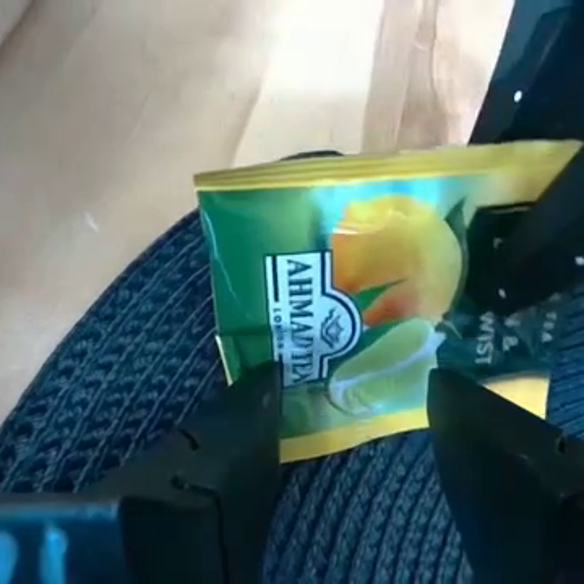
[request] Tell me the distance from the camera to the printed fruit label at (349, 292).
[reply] It's roughly 10.0 cm from the lens.
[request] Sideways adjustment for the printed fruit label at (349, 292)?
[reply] Around 0.3 cm left.
